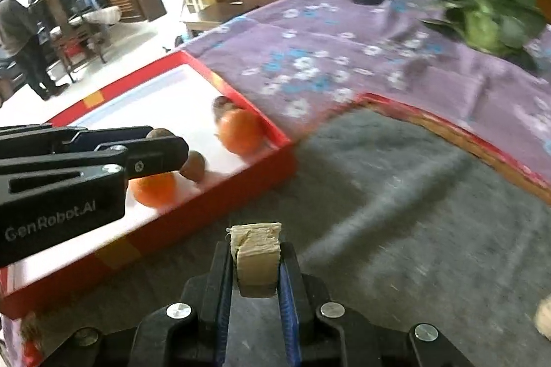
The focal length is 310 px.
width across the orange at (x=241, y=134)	1.3 inches
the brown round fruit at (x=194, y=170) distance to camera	8.8 inches
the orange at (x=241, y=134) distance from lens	8.8 inches
